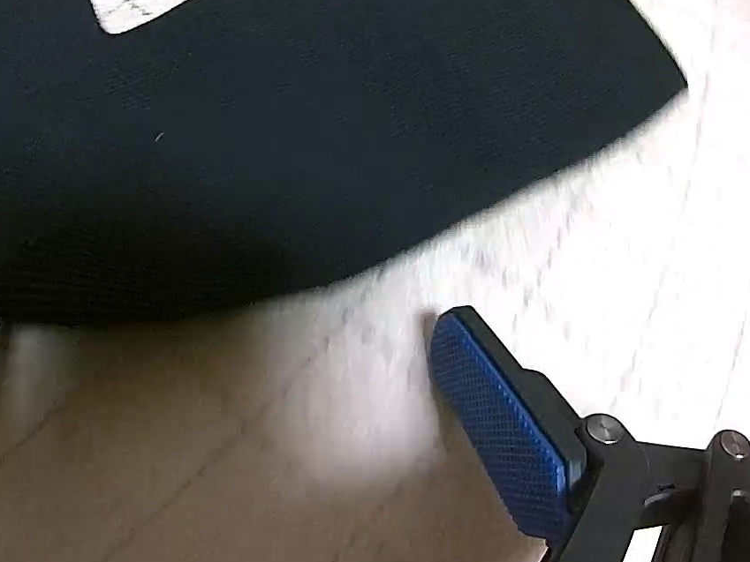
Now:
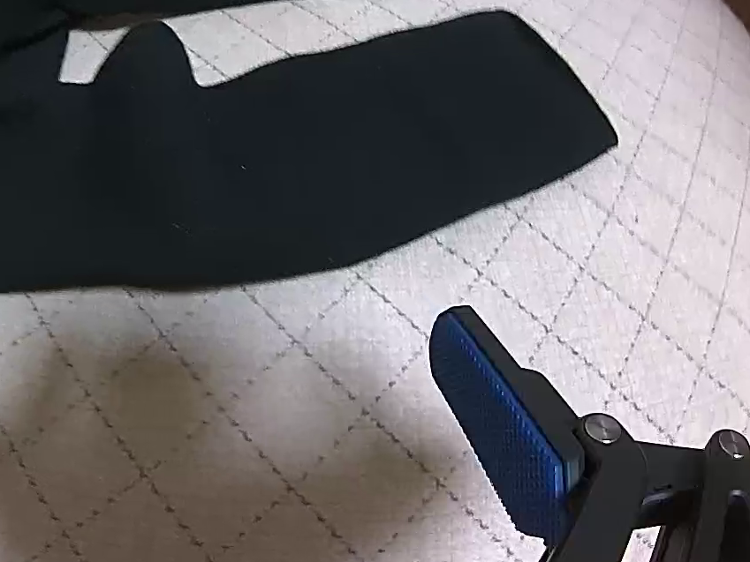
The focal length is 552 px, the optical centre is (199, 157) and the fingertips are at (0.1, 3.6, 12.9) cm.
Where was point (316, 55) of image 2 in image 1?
out of view
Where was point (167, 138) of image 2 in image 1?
[58, 106]
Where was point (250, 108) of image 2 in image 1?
[183, 54]
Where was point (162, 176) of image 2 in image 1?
[49, 161]
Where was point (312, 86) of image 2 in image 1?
[264, 20]
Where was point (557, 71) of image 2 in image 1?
out of view
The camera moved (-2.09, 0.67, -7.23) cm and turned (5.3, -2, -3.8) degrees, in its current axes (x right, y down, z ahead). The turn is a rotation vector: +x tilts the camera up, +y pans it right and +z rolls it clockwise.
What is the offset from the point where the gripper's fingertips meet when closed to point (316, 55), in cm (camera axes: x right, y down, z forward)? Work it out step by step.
Match in image 1: out of view, so can't triangulate
Depth ≈ 25.8 cm
Right of the camera ≈ 5.6 cm
Down from the camera ≈ -4.9 cm
Offset = (right, down, depth) − fingertips = (5.6, -4.9, 25.8) − (0.1, 3.6, 12.9) = (5.5, -8.5, 12.9) cm
Between the fingers? no
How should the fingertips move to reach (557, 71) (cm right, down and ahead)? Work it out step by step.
Match in image 1: out of view, so can't triangulate
Depth ≈ 21.9 cm
Right of the camera ≈ 16.9 cm
Down from the camera ≈ -4.1 cm
Offset = (right, down, depth) − fingertips = (16.9, -4.1, 21.9) − (0.1, 3.6, 12.9) = (16.8, -7.7, 9.0) cm
Between the fingers? no
